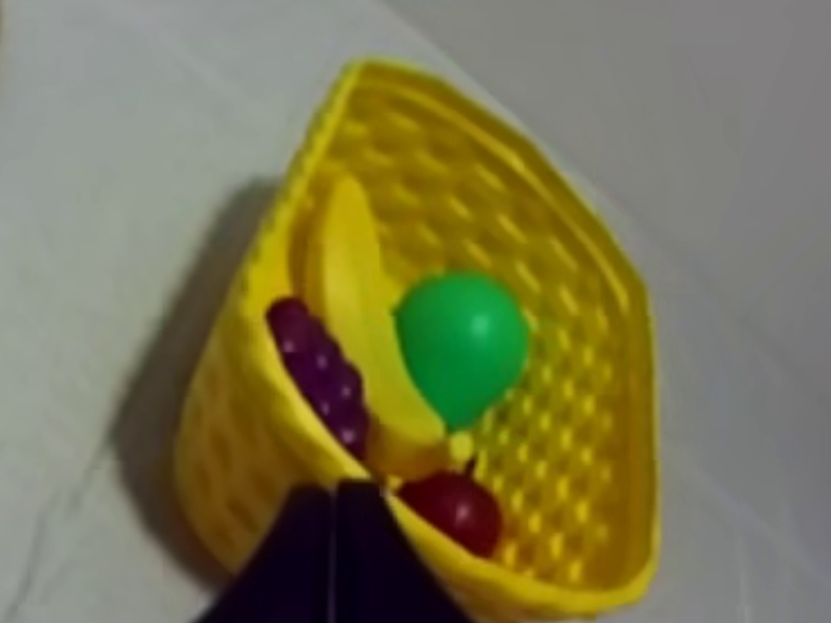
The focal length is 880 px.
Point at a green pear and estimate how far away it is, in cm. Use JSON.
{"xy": [461, 341], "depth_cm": 38.6}
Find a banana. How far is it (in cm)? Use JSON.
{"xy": [353, 290], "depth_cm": 37.4}
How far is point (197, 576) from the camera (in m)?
0.298
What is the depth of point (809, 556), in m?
0.592
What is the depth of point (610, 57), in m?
0.616
